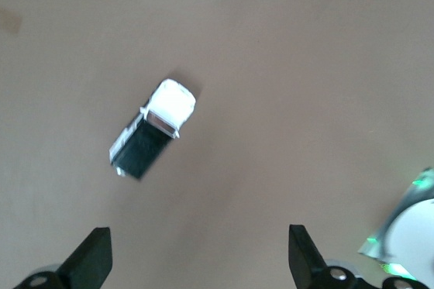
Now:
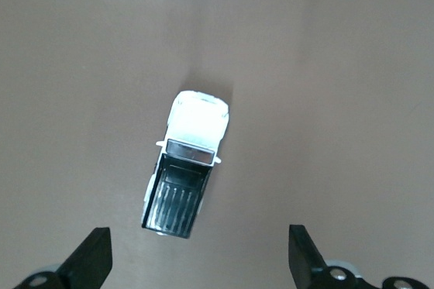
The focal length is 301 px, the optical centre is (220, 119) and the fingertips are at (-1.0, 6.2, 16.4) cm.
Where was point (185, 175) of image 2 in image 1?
[153, 137]
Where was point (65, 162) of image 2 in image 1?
[61, 100]
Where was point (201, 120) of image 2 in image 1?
[175, 104]
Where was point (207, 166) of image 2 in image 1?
[169, 137]
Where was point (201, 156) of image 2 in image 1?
[167, 129]
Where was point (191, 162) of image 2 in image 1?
[160, 130]
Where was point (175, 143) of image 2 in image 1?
[153, 115]
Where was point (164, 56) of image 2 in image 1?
[164, 50]
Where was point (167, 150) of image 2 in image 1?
[146, 118]
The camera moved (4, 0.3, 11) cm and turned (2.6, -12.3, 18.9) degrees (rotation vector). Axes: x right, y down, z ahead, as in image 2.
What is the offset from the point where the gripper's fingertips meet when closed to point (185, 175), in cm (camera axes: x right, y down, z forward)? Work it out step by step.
Same point in image 1: (153, 137)
Lens distortion: small
Without the rotation = (153, 137) rotated by (-2.6, 12.3, -18.9) degrees = (229, 160)
Shift in x = 229 - 185 = 44 px
Pixels from centre = 229 - 220 = 9 px
Depth = (focal length * move right - pixels from centre * move ahead) / shift = (301 * 4 - 9 * 11) / 44 = (1204 - 99) / 44 = 1105 / 44 = 25.1 cm
Right of the camera = (x - centre x) * depth / focal length = (185 - 220) * 25.1 / 301 = -2.9 cm
Down from the camera = (y - centre y) * depth / focal length = (175 - 119) * 25.1 / 301 = 4.7 cm
From the fingertips = (right, down, depth) - fingertips = (-2.9, 4.7, 25.1) - (-1.0, 6.2, 16.4) = (-1.9, -1.5, 8.7) cm
Between the fingers? no
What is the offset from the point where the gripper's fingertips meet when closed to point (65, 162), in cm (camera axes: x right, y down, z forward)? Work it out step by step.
Same point in image 1: (61, 100)
Lens distortion: small
Without the rotation = (61, 100) rotated by (-2.6, 12.3, -18.9) degrees = (139, 153)
Shift in x = 139 - 65 = 74 px
Pixels from centre = 139 - 220 = -81 px
Depth = (focal length * move right - pixels from centre * move ahead) / shift = (301 * 4 - (-81) * 11) / 74 = (1204 - (-891)) / 74 = 2095 / 74 = 28.3 cm
Right of the camera = (x - centre x) * depth / focal length = (65 - 220) * 28.3 / 301 = -14.6 cm
Down from the camera = (y - centre y) * depth / focal length = (162 - 119) * 28.3 / 301 = 4.0 cm
From the fingertips = (right, down, depth) - fingertips = (-14.6, 4.0, 28.3) - (-1.0, 6.2, 16.4) = (-13.6, -2.2, 11.9) cm
Between the fingers? no
